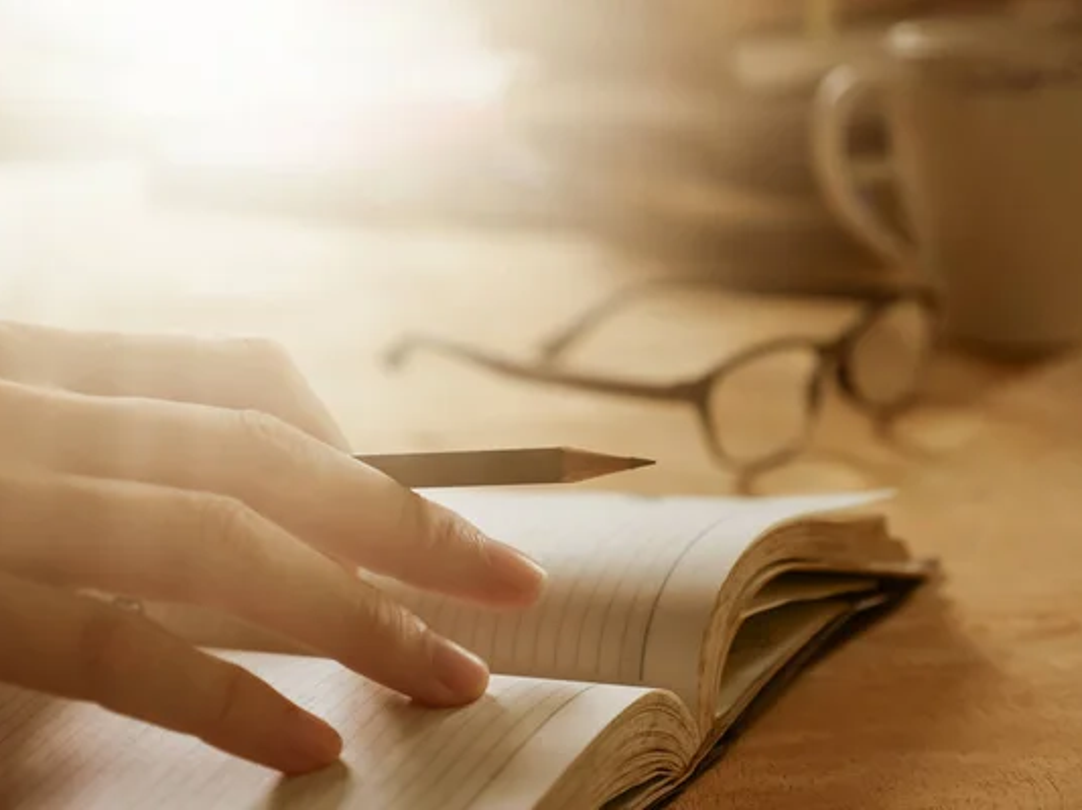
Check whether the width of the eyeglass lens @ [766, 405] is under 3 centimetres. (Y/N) N
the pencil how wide 0.7 centimetres
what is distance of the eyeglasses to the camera 83.3 centimetres
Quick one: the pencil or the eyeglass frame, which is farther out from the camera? the eyeglass frame
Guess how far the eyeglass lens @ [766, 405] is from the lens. 79.1 centimetres
